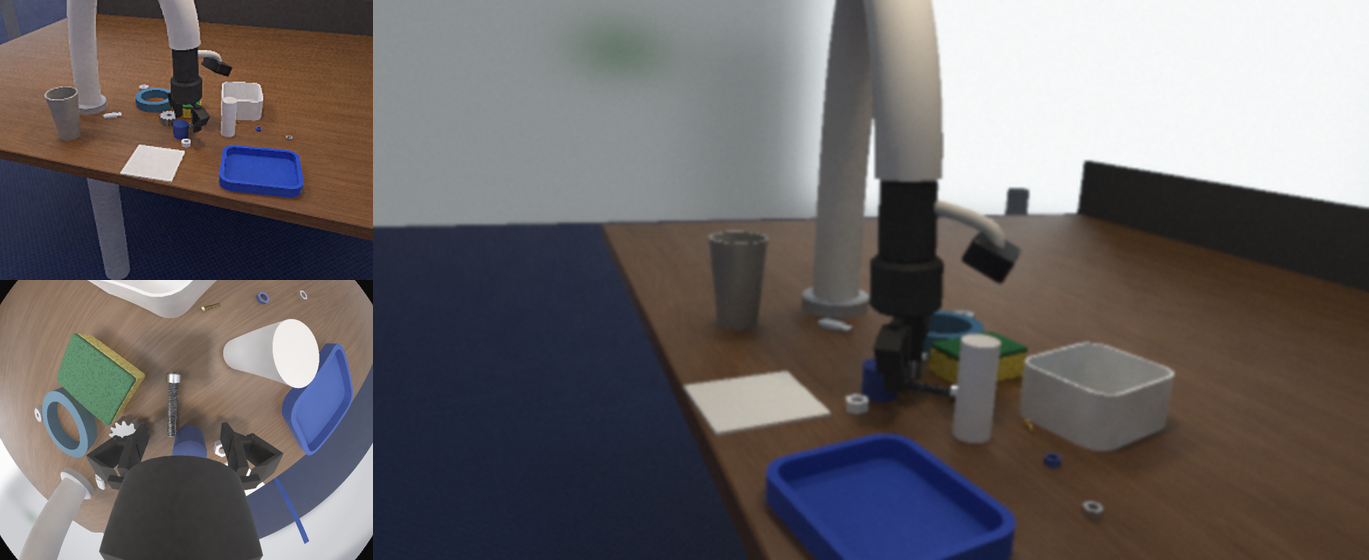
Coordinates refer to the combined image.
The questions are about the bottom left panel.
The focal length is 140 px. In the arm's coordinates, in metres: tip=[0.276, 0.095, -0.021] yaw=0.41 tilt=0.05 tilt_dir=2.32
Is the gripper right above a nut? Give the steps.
Nut: at (216, 448)
Spot straight below the gripper: (184, 421)
Error right in the picture ≈ 0.037 m
Error up in the picture ≈ -0.029 m
Picture right, in the arm's axes = (cos(yaw), sin(yaw)) = (cos(0.41), sin(0.41)) = (0.917, 0.399)
Picture up, in the arm's axes = (-sin(yaw), cos(yaw)) = (-0.399, 0.917)
Move = error right × picture right + error up × picture up = 0.037 × (0.917, 0.399) + (-0.029) × (-0.399, 0.917) = (0.045, -0.012) m
Goal = tip + move = (0.276, 0.095) + (0.045, -0.012) = (0.321, 0.083) m
Length of the move = √(0.045² + (-0.012)²) = 0.047 m
Lined up (within 0.02 m)? 0.047 ≥ 0.02, so no
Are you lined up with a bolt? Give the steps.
Bolt: at (172, 401)
Spot straight below the gripper: (184, 421)
Error right in the picture ≈ -0.010 m
Error up in the picture ≈ 0.029 m
Picture right, in the arm's axes = (cos(yaw), sin(yaw)) = (cos(0.41), sin(0.41)) = (0.917, 0.399)
Picture up, in the arm's axes = (-sin(yaw), cos(yaw)) = (-0.399, 0.917)
Move = error right × picture right + error up × picture up = -0.010 × (0.917, 0.399) + 0.029 × (-0.399, 0.917) = (-0.021, 0.023) m
Goal = tip + move = (0.276, 0.095) + (-0.021, 0.023) = (0.255, 0.118) m
Length of the move = √((-0.021)² + 0.023²) = 0.031 m
Lined up (within 0.02 m)? 0.031 ≥ 0.02, so no
